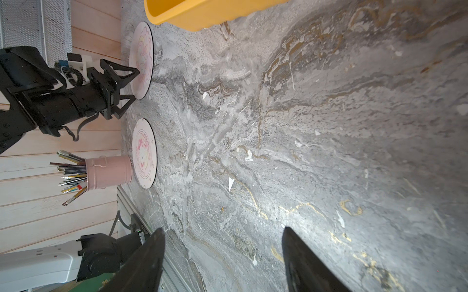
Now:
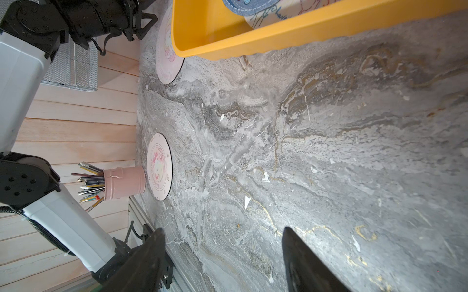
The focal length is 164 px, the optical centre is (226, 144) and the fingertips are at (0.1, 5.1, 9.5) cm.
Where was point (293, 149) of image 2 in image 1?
[276, 123]
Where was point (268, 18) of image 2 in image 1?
out of view
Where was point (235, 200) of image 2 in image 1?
[219, 183]
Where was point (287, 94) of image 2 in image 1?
[271, 63]
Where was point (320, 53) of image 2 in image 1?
[306, 12]
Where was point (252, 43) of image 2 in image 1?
[230, 1]
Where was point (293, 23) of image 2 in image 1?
out of view
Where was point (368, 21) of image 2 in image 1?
out of view
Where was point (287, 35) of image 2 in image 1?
out of view
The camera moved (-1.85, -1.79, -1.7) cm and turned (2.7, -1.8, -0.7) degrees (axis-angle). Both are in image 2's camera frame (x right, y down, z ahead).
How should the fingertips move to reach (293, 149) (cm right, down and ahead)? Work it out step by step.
In image 1: (276, 123)
Lens distortion: small, but non-square pixels can throw off triangulation
Depth ~ 19.4 cm
Right of the camera = (x - centre x) * depth / focal length = (293 - 226) * 19.4 / 164 = 7.9 cm
Down from the camera = (y - centre y) * depth / focal length = (149 - 144) * 19.4 / 164 = 0.6 cm
Offset = (right, down, depth) - fingertips = (7.9, 0.6, 19.4) - (0.1, 5.1, 9.5) = (7.8, -4.5, 9.9) cm
Would the fingertips close on that exact spot? no
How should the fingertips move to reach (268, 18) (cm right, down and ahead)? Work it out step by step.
In image 1: out of view, so can't triangulate
Depth ~ 20.7 cm
Right of the camera ~ 5.4 cm
Down from the camera ~ -14.9 cm
Offset = (right, down, depth) - fingertips = (5.4, -14.9, 20.7) - (0.1, 5.1, 9.5) = (5.3, -20.0, 11.2) cm
Would the fingertips close on that exact spot? no
